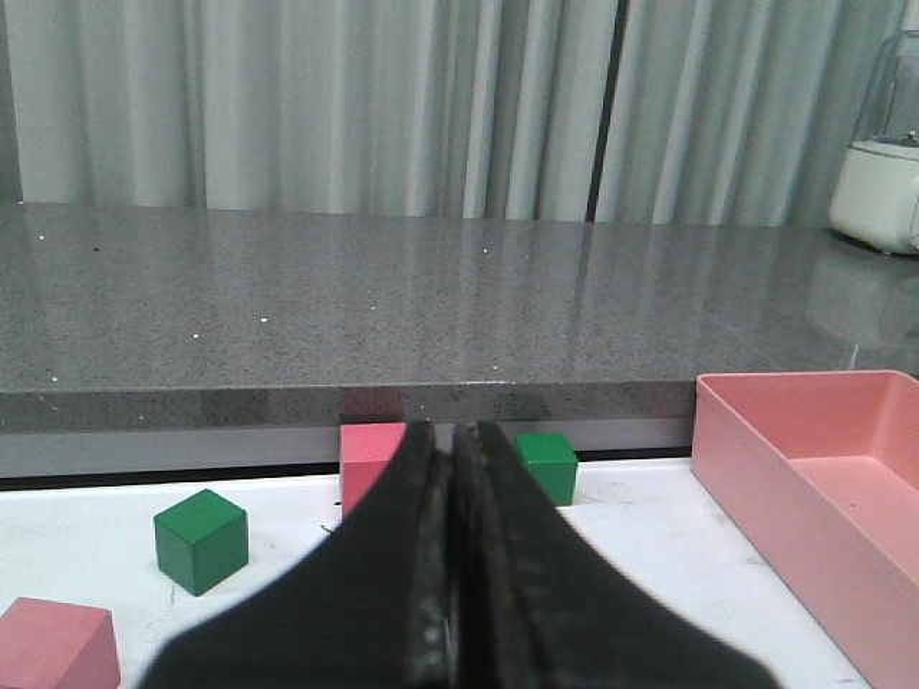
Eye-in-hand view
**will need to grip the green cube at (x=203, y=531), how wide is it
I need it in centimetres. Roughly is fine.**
7cm

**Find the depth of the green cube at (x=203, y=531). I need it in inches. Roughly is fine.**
20in

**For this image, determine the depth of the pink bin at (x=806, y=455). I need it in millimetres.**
751mm

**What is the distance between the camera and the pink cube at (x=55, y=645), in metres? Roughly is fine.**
0.40m

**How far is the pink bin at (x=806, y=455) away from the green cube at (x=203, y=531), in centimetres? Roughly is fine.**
60cm

